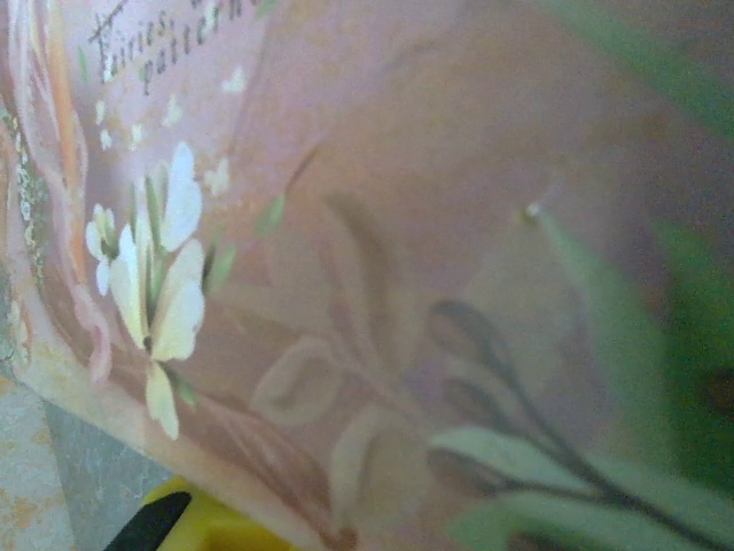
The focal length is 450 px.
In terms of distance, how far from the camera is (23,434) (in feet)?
1.640

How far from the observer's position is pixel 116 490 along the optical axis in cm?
32.0
